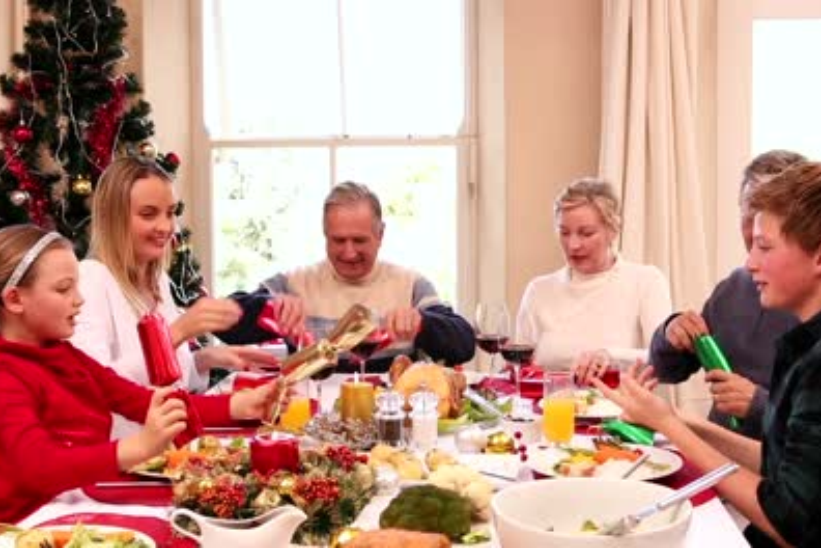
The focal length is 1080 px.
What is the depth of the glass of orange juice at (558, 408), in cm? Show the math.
Edge pixels: (558, 372), (558, 444)
Real size ~ 13.9 cm
Size in the image = 444 - 372 = 72 px
Distance = focal length * real size / size in the image = 1080 * 13.9 / 72 = 208.5 cm
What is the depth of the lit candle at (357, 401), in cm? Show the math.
Edge pixels: (359, 380), (359, 421)
Real size ~ 8.1 cm
Size in the image = 421 - 380 = 41 px
Distance = focal length * real size / size in the image = 1080 * 8.1 / 41 = 213.4 cm
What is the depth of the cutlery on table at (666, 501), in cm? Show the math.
Edge pixels: (605, 534), (738, 465)
Real size ~ 18.8 cm
Size in the image = sqrt((738 - 605)**2 + (534 - 465)**2) = 150 px
Distance = focal length * real size / size in the image = 1080 * 18.8 / 150 = 135.4 cm
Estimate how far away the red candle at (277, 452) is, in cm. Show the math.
Edge pixels: (249, 455), (299, 455)
Real size ~ 7.4 cm
Size in the image = 299 - 249 = 50 px
Distance = focal length * real size / size in the image = 1080 * 7.4 / 50 = 159.8 cm
